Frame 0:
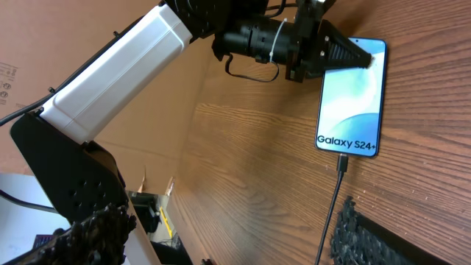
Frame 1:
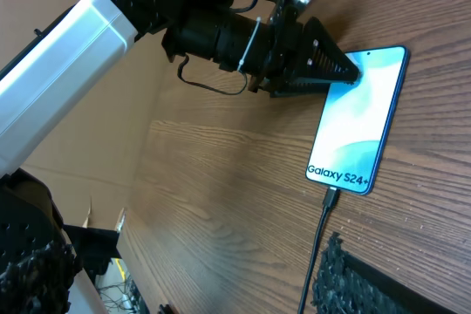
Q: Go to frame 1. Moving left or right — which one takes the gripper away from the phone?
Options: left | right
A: left
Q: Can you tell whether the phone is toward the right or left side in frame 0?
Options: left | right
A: right
